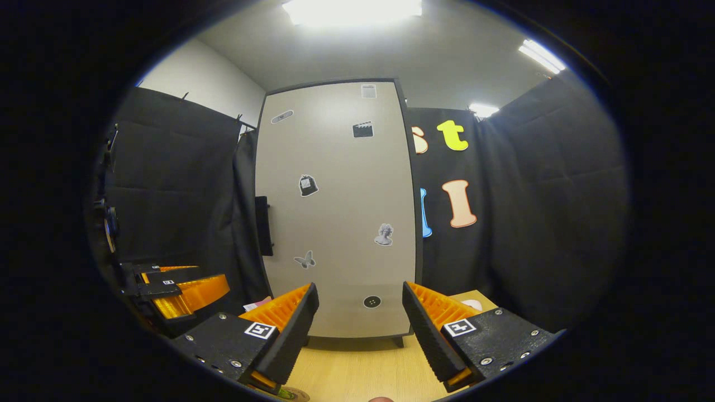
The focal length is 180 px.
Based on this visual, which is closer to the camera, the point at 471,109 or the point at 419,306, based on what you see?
the point at 419,306

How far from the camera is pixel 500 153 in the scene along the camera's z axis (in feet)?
2.64

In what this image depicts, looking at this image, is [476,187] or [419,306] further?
[476,187]

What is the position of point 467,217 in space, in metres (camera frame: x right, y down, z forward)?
(0.617, 0.078, 0.876)

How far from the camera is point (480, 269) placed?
31.18 inches

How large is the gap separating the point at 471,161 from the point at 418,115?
1.786 feet

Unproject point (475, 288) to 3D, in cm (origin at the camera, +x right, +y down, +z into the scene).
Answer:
(68.7, 55.7, 76.9)

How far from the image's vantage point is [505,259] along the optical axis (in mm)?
689

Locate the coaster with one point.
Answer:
(291, 395)

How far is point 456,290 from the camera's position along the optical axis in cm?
78.9

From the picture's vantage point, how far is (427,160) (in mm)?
1009

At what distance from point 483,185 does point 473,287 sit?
2.303 ft

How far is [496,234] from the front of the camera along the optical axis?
78.6cm

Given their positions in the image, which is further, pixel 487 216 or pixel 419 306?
pixel 487 216

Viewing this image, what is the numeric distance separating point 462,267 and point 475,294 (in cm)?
20.1

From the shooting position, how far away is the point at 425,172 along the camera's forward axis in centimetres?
99.1

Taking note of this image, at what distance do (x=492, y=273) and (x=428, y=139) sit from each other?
1.04 m

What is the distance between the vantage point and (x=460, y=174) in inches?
37.31
